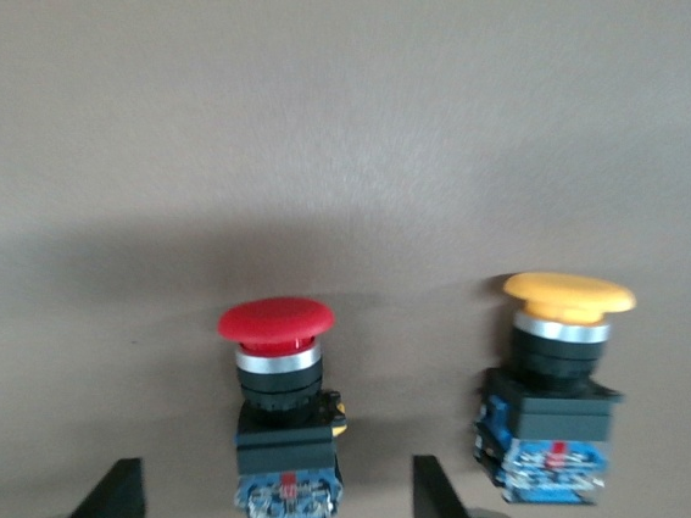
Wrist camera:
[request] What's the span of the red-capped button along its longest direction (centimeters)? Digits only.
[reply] 3.6
